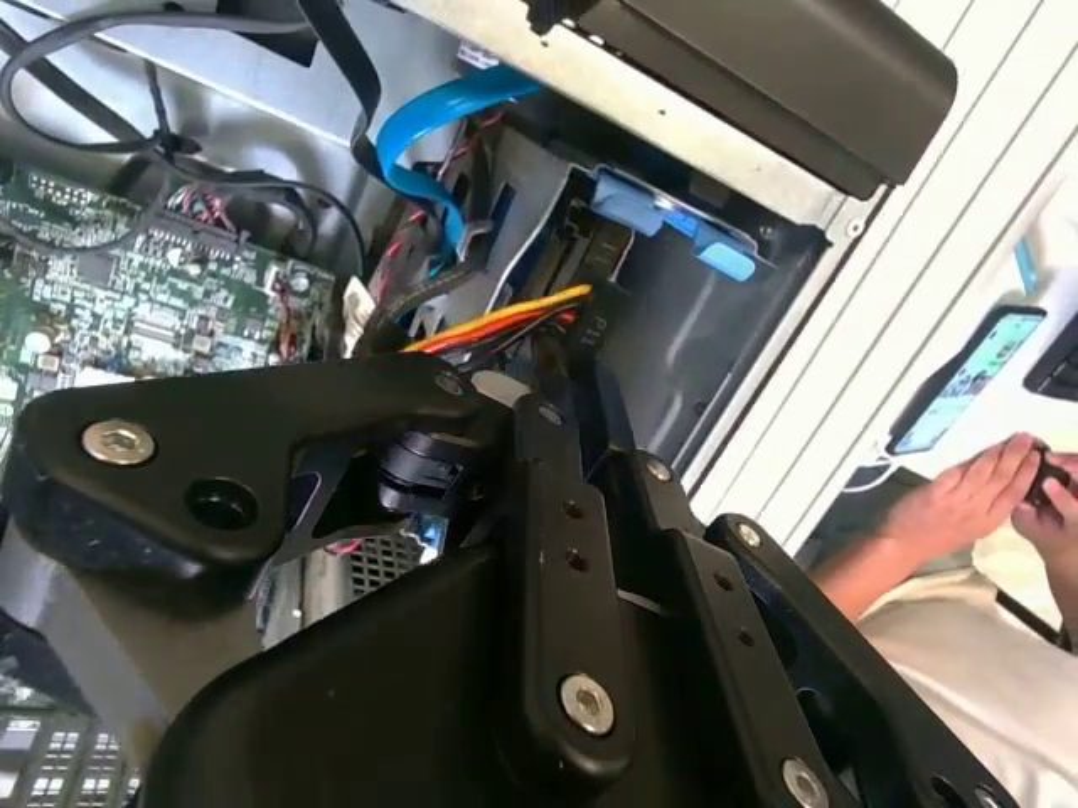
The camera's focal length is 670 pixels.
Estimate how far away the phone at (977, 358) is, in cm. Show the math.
Actual size ≈ 16.7 cm
Edges: (896, 455), (1023, 304)
Size in the image = sqrt((1023 - 896)^2 + (455 - 304)^2) = 197 px
Depth = focal length * actual size / size in the image = 670 * 16.7 / 197 = 56.8 cm
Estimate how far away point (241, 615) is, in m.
0.07
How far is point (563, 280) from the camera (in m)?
0.17
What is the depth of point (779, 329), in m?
0.18
